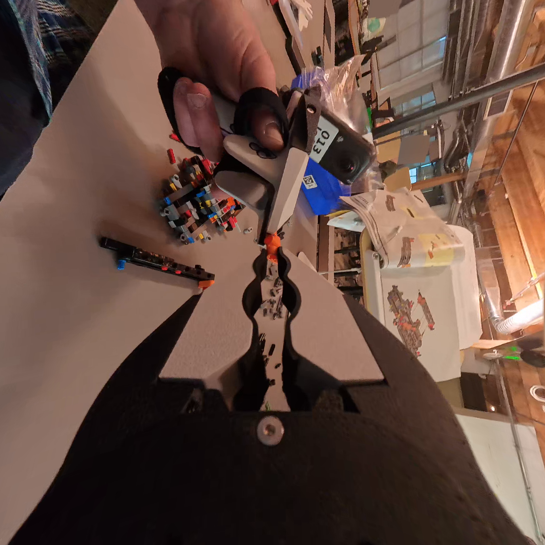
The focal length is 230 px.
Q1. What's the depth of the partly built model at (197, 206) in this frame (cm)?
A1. 29.5cm.

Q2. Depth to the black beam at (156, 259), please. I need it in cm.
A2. 22.1cm.

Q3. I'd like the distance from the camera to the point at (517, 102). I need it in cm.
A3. 439.8cm.

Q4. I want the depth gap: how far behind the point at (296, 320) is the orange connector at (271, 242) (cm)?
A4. 6.3cm.

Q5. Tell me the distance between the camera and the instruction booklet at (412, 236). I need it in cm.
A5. 47.8cm.

